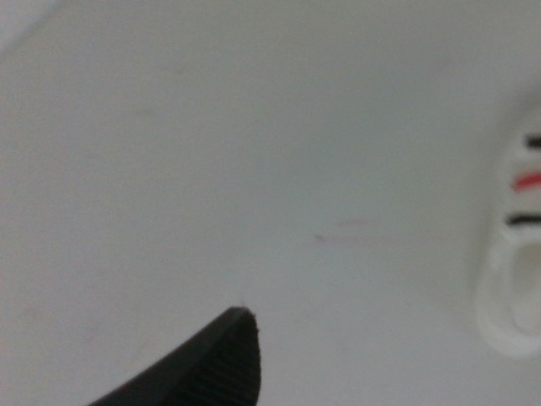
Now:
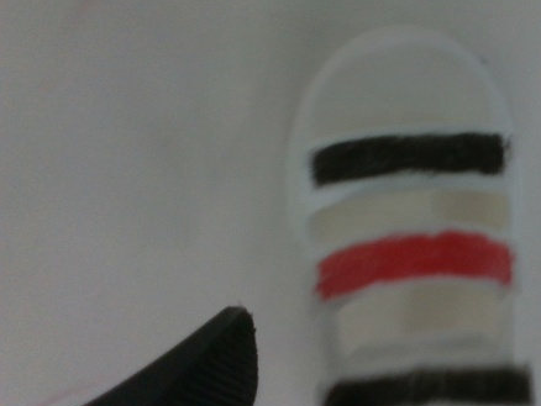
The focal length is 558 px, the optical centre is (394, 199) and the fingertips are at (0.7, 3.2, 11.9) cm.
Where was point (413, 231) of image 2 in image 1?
out of view
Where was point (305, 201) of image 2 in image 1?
[517, 153]
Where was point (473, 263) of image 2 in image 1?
out of view
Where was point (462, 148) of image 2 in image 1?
out of view
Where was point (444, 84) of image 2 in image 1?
out of view
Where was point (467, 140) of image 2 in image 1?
out of view
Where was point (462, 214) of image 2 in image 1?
out of view
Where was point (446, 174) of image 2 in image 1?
out of view
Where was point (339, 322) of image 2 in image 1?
[518, 202]
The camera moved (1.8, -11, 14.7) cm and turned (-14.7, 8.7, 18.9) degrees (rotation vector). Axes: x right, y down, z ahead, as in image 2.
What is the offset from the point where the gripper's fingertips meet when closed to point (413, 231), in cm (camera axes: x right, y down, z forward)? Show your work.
Same point in image 1: out of view, so can't triangulate
Depth ≈ 12.5 cm
Right of the camera = (x - centre x) × depth / focal length = (413 - 394) × 12.5 / 558 = 0.4 cm
Down from the camera = (y - centre y) × depth / focal length = (231 - 199) × 12.5 / 558 = 0.7 cm
From the fingertips = (right, down, depth) - fingertips = (0.4, 0.7, 12.5) - (0.7, 3.2, 11.9) = (-0.3, -2.5, 0.6) cm
Is that point where the fingertips would close? no
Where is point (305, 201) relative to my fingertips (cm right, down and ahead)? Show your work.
Same point in image 1: (517, 153)
Lens distortion: small
Without the rotation = (517, 153) rotated by (14.7, -8.7, -18.9) degrees = (390, -19)
Parallax in y = -19 - 201 = -220 px
Pixels from centre = -19 - 199 = -218 px
Depth = (focal length × move down - pixels from centre × move ahead) / parallax = (558 × (-11) - (-218) × 14.7) / (-220) = (-6138 - (-3204.6)) / (-220) = -2933.4 / (-220) = 13.3 cm
Right of the camera = (x - centre x) × depth / focal length = (305 - 394) × 13.3 / 558 = -2.1 cm
Down from the camera = (y - centre y) × depth / focal length = (201 - 199) × 13.3 / 558 = 0.0 cm
From the fingertips = (right, down, depth) - fingertips = (-2.1, 0.0, 13.3) - (0.7, 3.2, 11.9) = (-2.8, -3.2, 1.4) cm
Is that point where the fingertips would close? no
